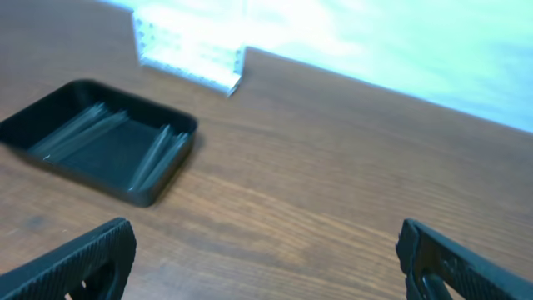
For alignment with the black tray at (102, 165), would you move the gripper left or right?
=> Left
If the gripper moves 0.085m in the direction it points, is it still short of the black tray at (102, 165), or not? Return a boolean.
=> True
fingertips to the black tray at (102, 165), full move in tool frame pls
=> 0.202m left / 0.096m down / 0.206m forward
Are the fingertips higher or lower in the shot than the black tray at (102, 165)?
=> Lower
